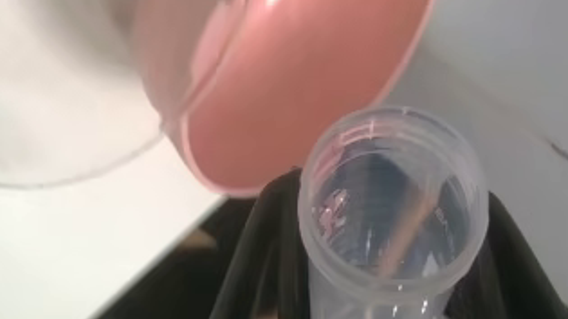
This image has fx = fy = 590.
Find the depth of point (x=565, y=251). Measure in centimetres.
53.4 cm

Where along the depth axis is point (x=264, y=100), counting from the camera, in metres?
0.312 m

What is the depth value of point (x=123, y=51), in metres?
0.274 m

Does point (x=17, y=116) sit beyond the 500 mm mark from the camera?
no

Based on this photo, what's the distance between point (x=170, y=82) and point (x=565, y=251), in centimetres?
46.1 cm

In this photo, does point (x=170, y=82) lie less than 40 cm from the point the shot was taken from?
yes

